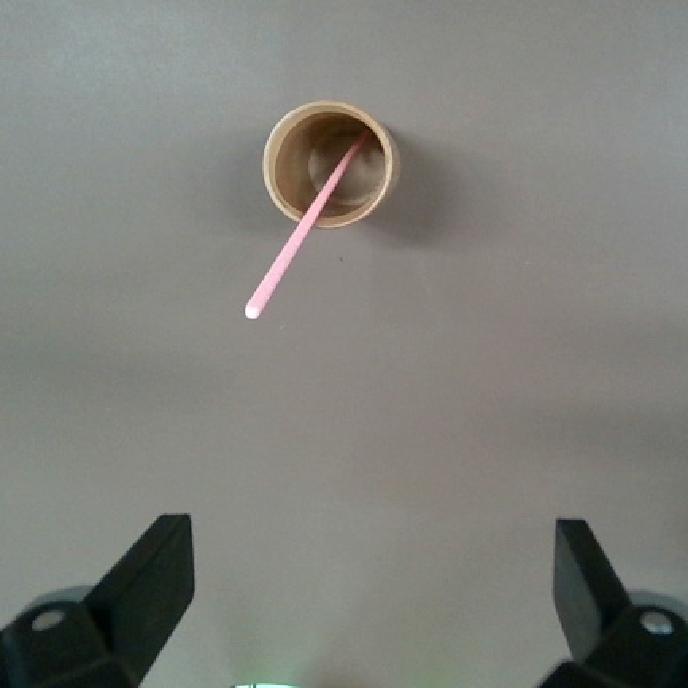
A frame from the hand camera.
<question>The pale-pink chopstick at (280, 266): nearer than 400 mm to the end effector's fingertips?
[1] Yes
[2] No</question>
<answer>1</answer>
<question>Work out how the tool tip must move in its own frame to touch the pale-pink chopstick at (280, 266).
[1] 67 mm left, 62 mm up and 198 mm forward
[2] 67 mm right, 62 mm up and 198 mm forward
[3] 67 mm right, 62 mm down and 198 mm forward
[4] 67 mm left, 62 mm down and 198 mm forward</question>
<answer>1</answer>
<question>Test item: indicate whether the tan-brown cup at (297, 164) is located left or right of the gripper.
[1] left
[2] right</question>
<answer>1</answer>
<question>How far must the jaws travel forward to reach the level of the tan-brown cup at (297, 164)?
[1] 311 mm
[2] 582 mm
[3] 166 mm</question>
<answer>1</answer>
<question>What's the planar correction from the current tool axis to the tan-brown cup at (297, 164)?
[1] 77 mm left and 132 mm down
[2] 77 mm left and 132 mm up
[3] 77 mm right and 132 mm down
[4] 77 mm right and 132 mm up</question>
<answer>2</answer>
